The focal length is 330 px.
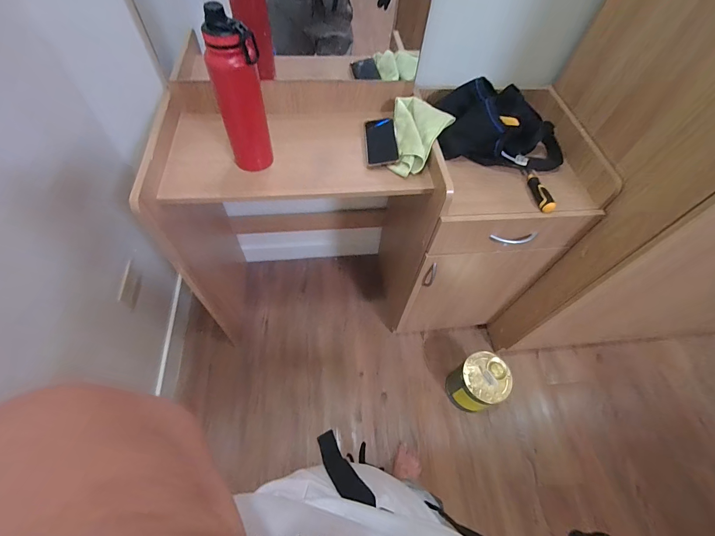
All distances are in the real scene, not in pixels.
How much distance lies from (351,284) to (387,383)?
1.439 ft

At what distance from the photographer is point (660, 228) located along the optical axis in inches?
25.63

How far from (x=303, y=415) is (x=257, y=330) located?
369 millimetres

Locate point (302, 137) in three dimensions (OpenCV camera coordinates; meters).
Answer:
(-0.138, -0.326, 0.813)

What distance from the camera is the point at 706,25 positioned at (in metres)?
0.556

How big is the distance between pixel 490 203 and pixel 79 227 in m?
1.008

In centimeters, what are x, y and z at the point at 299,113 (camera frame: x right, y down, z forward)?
(-14.9, -39.5, 83.4)

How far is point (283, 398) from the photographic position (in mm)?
1152

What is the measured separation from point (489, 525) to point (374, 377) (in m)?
0.559

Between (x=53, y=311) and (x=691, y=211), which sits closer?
(x=691, y=211)

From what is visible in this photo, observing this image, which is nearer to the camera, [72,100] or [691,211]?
[691,211]

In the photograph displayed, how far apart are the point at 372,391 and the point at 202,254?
82.3cm

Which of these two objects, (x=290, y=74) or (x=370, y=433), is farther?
(x=370, y=433)

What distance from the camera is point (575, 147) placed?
31.63 inches

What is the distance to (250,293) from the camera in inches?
53.98

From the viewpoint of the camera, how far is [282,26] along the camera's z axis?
1359 mm

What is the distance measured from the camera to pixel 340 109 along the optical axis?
33.58 inches

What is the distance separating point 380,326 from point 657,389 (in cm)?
106.3

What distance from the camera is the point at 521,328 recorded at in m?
1.123

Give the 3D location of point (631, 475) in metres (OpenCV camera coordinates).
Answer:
(0.915, 0.693, 1.090)

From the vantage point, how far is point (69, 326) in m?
0.857

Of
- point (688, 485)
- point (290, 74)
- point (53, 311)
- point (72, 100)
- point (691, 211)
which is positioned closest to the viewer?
point (691, 211)

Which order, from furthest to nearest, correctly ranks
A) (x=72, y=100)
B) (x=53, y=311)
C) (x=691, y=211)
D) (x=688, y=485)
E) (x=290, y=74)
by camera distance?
(x=688, y=485), (x=290, y=74), (x=53, y=311), (x=72, y=100), (x=691, y=211)
